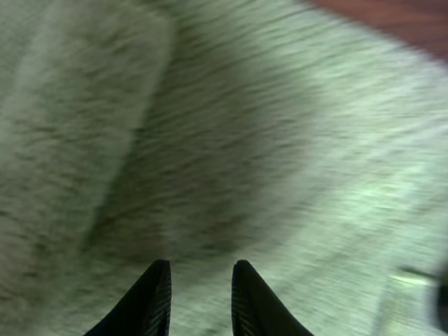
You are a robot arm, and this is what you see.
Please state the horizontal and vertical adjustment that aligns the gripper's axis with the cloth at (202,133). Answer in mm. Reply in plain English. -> The in-plane displacement from the gripper axis to the cloth at (202,133) amounts to 2 mm right and 37 mm up.
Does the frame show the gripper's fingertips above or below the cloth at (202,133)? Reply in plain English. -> In the frame, the gripper's fingertips are below the cloth at (202,133).
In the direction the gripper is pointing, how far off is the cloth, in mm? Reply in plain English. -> The cloth lies ahead of the gripper tips, along the gripper axis, by 30 mm.
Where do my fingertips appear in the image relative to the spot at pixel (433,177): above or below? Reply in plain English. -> The fingertips appear below the spot at pixel (433,177) in the image.
